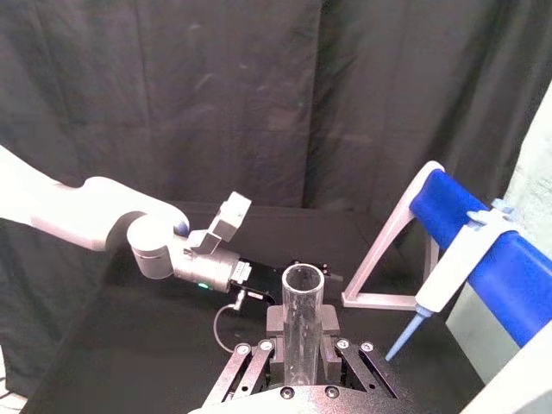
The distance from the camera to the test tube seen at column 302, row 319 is 15.7 cm.
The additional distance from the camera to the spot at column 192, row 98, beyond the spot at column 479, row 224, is 43.5 cm.
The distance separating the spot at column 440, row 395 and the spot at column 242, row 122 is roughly 64.1 cm.
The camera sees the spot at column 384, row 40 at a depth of 72.3 cm.
